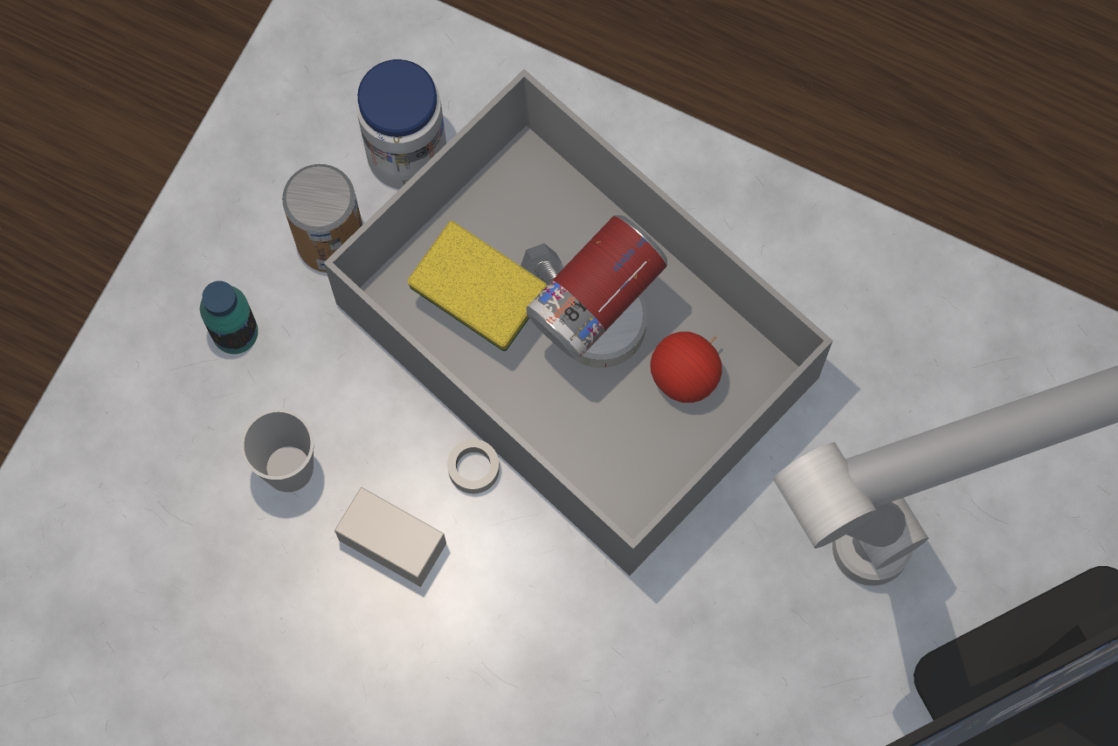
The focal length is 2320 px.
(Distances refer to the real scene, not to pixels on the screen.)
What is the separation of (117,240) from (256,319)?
0.832m

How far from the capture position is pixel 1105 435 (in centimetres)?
215.9

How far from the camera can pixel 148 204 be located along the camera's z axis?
298.3cm

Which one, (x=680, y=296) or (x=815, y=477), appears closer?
(x=815, y=477)

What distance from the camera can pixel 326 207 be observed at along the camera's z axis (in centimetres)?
209.5

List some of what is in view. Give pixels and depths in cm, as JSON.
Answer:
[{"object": "bottle", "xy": [228, 317], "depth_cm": 210.1}]

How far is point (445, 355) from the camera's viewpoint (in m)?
2.180

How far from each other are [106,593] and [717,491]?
0.568 metres

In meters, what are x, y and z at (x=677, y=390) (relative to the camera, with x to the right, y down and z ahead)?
(0.108, 0.016, 2.119)

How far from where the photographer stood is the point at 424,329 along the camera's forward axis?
2187mm

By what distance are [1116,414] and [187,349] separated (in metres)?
0.887

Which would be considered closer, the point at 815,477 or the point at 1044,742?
the point at 815,477

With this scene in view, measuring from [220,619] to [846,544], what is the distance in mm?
573

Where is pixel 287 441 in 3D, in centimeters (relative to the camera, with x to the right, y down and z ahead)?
(-25.0, 6.3, 214.3)

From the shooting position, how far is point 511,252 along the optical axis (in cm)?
220.9

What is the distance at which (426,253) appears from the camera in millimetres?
2136

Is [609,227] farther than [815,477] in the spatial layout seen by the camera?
Yes

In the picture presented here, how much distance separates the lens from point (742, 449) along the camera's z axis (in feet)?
6.927
